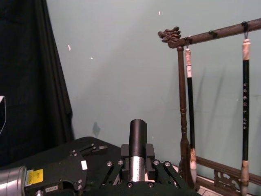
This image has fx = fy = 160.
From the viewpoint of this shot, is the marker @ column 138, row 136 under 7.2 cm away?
No.

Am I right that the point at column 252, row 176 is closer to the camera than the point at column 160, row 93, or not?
Yes.

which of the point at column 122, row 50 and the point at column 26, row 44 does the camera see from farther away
point at column 26, row 44

